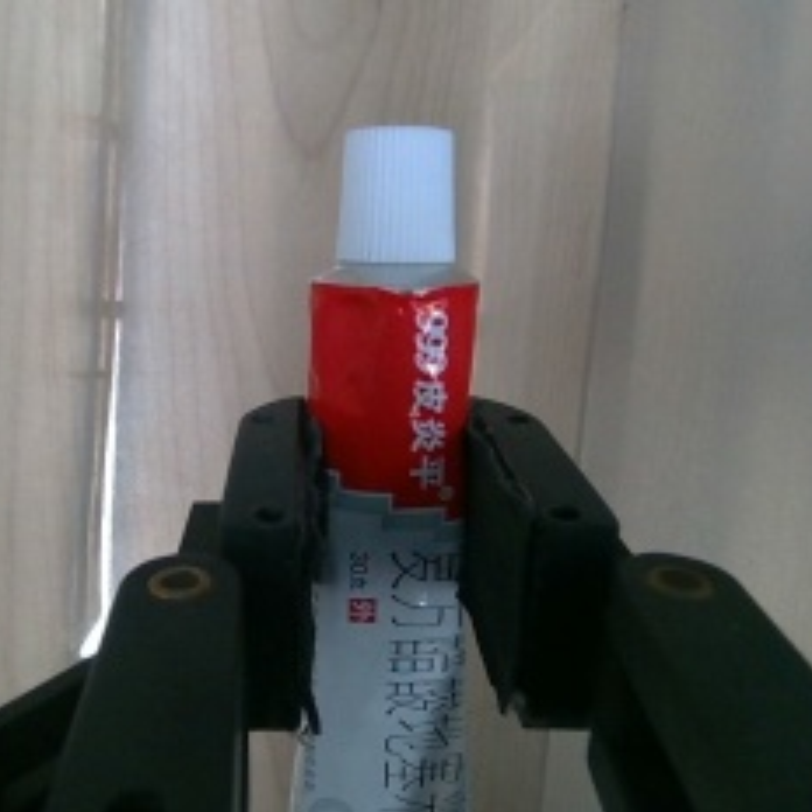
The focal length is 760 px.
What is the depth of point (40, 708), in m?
0.068
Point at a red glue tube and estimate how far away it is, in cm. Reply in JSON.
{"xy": [383, 761], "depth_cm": 10.0}
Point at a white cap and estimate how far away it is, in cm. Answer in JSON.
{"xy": [400, 155], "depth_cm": 9.5}
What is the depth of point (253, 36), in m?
0.138
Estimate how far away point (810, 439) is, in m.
0.152
